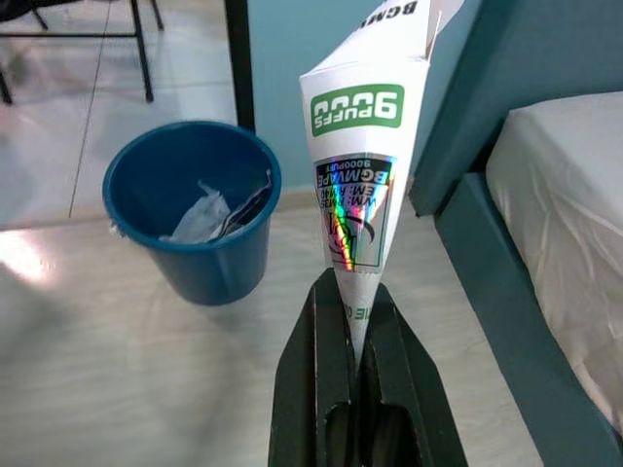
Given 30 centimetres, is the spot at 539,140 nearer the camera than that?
no
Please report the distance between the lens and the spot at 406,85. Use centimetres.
roughly 6.7 centimetres
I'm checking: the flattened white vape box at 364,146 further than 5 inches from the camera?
no
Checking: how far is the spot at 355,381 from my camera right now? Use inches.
roughly 2.7 inches
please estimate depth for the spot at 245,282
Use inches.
roughly 32.1 inches
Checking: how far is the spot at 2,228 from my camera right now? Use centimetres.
roughly 92.0 centimetres
